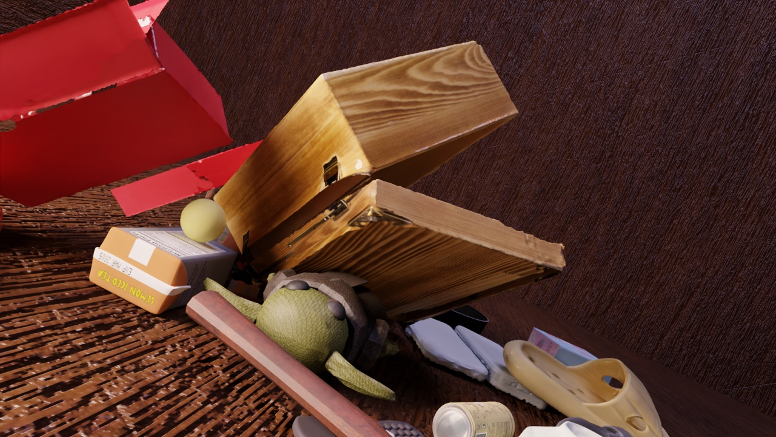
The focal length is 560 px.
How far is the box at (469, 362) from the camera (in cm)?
78.0
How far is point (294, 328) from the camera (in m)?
0.452
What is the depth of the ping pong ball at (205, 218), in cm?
51.0
